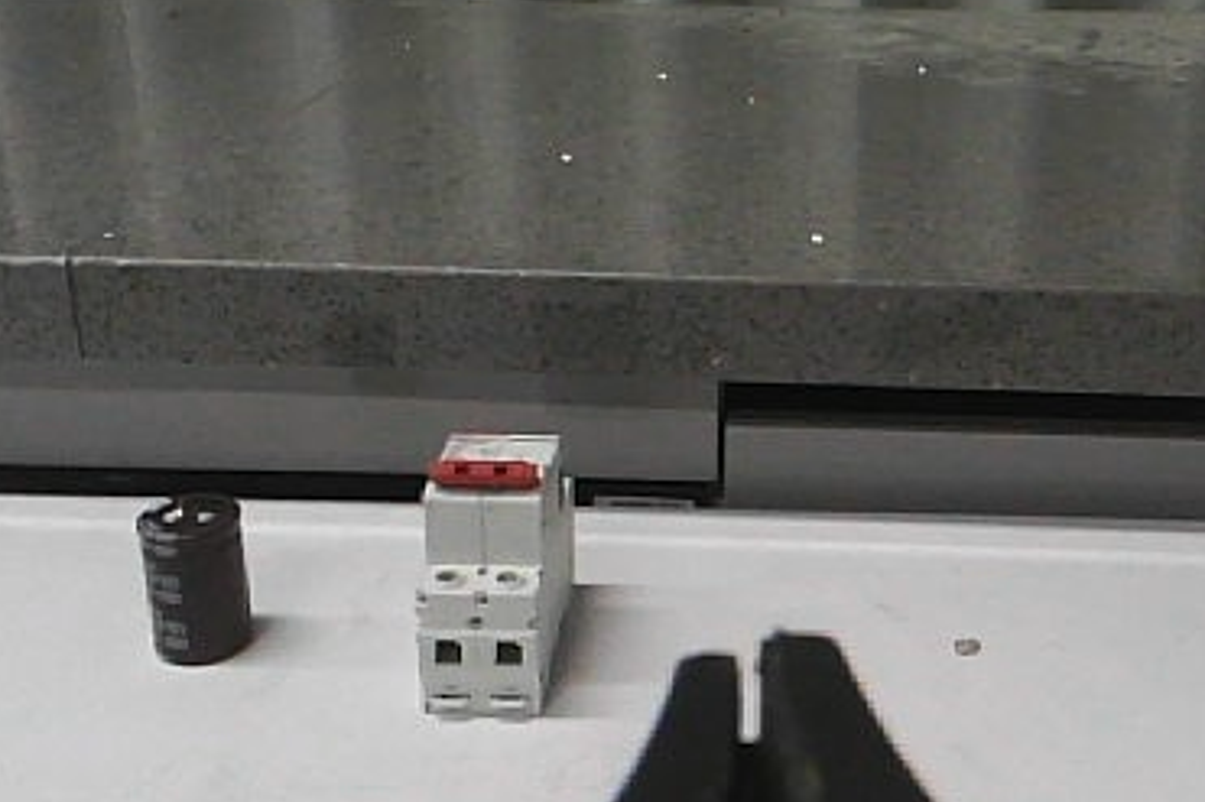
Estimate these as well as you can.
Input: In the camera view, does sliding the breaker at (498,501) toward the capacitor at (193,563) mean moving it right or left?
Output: left
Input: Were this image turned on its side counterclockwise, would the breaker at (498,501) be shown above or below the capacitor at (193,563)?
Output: above
